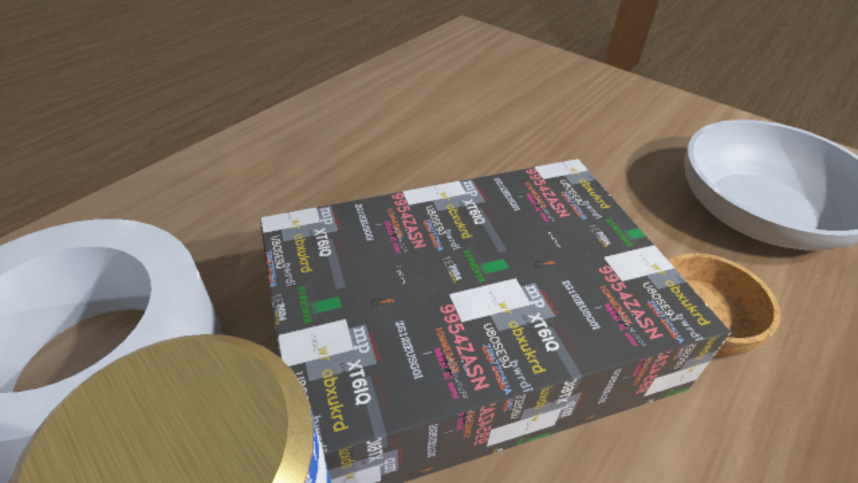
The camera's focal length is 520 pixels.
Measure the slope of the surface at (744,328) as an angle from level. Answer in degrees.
0°
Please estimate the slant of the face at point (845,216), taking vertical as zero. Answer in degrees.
53°
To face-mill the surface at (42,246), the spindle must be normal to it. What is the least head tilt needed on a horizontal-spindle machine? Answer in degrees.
90°
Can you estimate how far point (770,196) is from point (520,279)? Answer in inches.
9.2 in
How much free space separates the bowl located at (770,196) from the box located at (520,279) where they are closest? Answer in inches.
3.1 in
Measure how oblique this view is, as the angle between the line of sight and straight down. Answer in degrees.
45°
